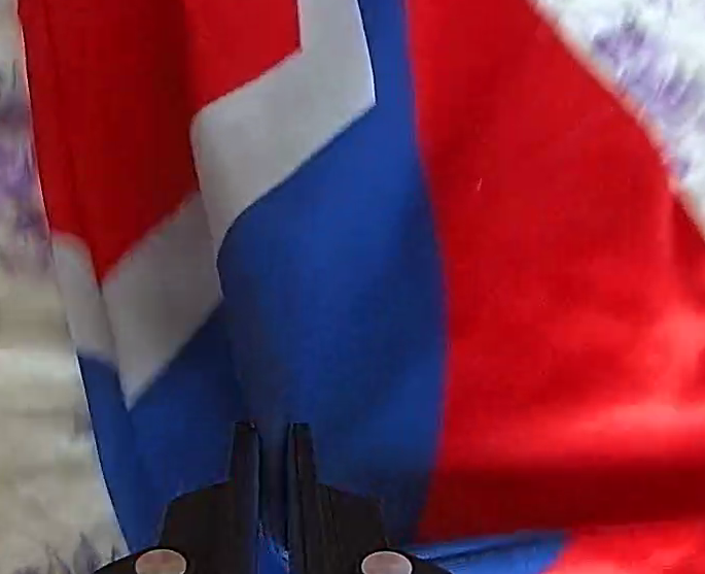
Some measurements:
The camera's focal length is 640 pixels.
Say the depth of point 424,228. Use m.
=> 0.16 metres
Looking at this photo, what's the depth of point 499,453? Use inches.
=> 6 inches
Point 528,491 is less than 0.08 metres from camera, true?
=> no
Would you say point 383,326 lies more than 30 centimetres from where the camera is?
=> no
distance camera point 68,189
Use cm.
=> 17 centimetres
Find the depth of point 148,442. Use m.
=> 0.15 metres
